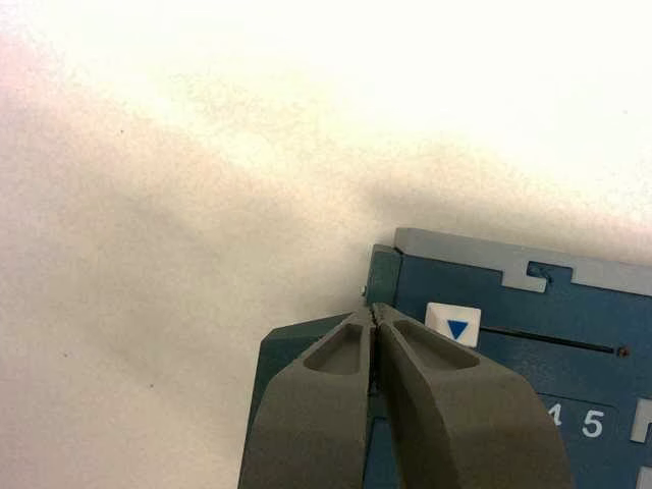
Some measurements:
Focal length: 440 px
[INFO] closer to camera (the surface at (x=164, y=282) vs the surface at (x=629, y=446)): surface at (x=629, y=446)
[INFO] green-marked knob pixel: Not in this picture.
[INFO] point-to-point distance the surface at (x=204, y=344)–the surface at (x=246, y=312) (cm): 3.2
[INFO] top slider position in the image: (x=453, y=324)
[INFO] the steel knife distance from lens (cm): No steel knife in this image.
